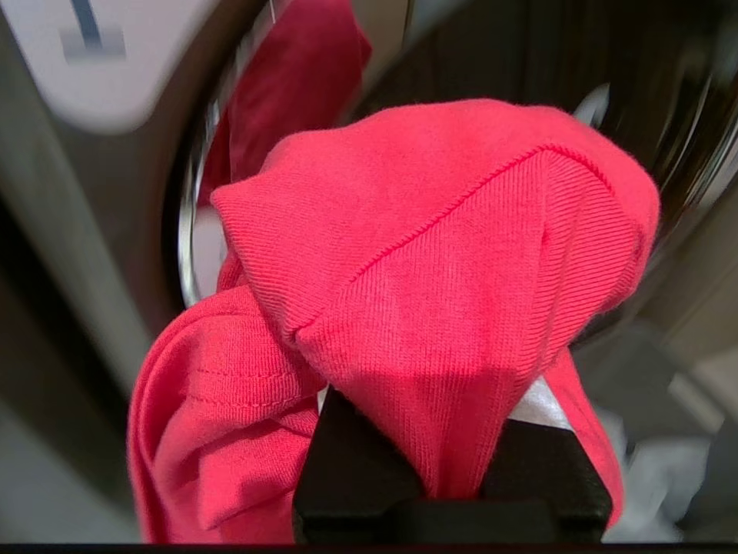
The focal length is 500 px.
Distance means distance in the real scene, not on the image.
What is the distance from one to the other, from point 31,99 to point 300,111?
11.5 centimetres

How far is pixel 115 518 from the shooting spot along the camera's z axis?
544 millimetres

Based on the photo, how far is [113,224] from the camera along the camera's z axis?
0.260 meters

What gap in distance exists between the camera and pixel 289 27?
0.220m

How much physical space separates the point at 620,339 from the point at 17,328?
0.702m

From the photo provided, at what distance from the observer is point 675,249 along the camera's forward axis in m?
0.541

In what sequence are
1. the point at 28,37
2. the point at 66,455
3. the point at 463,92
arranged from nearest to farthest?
the point at 28,37
the point at 463,92
the point at 66,455

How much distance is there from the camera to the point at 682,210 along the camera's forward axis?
19.63 inches

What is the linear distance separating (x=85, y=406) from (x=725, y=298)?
82.4 cm

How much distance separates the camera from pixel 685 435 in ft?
2.240

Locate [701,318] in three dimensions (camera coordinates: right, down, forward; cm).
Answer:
(51.3, 6.4, 74.6)

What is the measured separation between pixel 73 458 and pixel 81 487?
0.048 metres

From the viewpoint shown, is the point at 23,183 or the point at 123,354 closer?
the point at 23,183

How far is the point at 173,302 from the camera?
318mm

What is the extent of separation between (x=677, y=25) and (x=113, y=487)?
0.649 m

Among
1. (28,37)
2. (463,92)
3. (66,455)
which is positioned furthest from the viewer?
(66,455)

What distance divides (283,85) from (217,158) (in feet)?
0.163

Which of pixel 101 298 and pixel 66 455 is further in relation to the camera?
pixel 66 455

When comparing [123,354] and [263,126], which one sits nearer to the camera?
[263,126]

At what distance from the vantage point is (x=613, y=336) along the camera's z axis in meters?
0.686

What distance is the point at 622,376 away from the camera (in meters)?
0.742

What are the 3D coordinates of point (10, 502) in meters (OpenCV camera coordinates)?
(-0.316, 0.198, 0.437)

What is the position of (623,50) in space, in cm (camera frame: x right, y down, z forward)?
(17.3, -15.3, 33.0)
